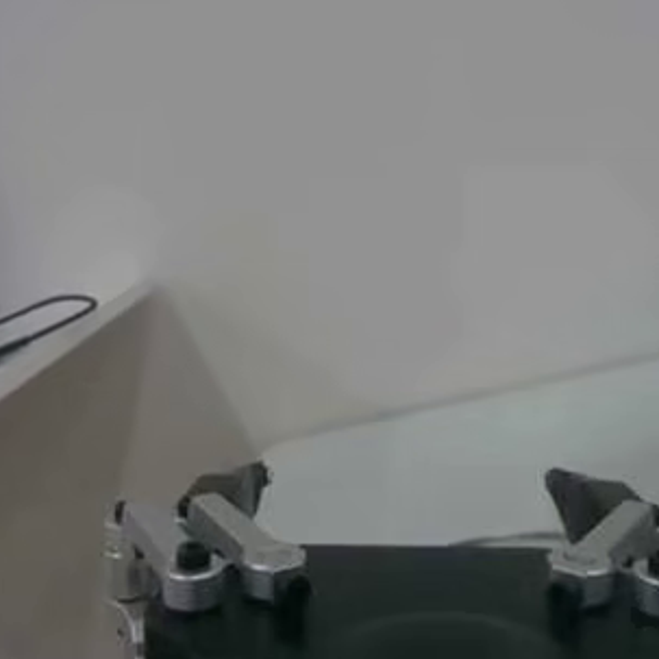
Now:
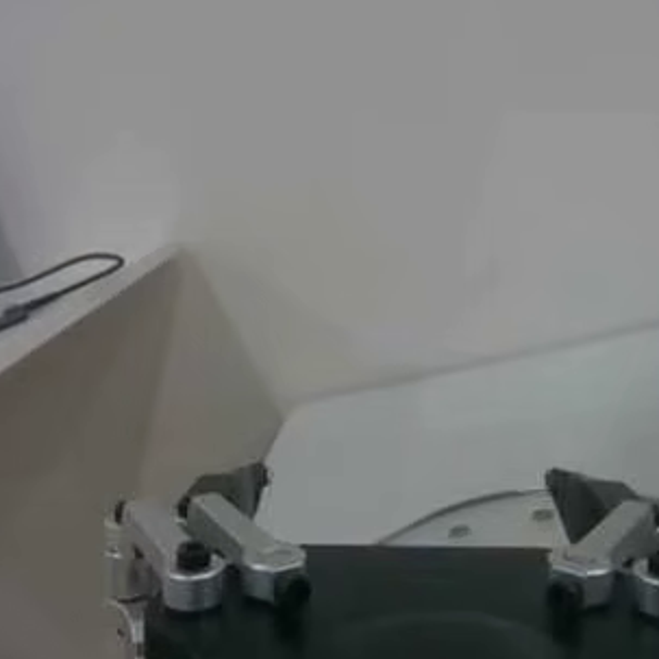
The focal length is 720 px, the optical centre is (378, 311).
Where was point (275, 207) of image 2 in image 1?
[250, 245]
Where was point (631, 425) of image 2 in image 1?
[605, 467]
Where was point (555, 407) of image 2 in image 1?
[530, 448]
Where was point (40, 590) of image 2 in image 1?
[9, 632]
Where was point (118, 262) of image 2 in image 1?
[90, 304]
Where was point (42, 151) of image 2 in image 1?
[15, 188]
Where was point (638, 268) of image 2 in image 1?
[611, 306]
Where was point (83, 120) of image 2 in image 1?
[57, 158]
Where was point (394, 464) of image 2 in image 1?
[370, 507]
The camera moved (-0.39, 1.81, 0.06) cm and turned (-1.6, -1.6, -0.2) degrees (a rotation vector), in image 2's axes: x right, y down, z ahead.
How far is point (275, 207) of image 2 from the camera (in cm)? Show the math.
In image 1: (250, 245)
Lens distortion: small
Corrected for the turn = (250, 245) rotated by (1.6, 1.6, 0.2) degrees = (271, 225)
Disparity in y = 225 - 207 = 18 px
Pixels from centre = 225 - 311 = -86 px
Depth = (focal length × move down - pixels from centre × move ahead) / disparity = (720 × 1.81 - (-86) × 0.06) / 18 = (1303.2 - (-5.16)) / 18 = 1308.36 / 18 = 72.7 cm
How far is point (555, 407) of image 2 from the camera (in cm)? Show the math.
In image 1: (530, 448)
Lens distortion: small
Corrected for the turn = (530, 448) rotated by (1.6, 1.6, 0.2) degrees = (550, 429)
Disparity in y = 429 - 407 = 22 px
Pixels from centre = 429 - 311 = 118 px
Depth = (focal length × move down - pixels from centre × move ahead) / disparity = (720 × 1.81 - 118 × 0.06) / 22 = (1303.2 - 7.08) / 22 = 1296.12 / 22 = 58.9 cm
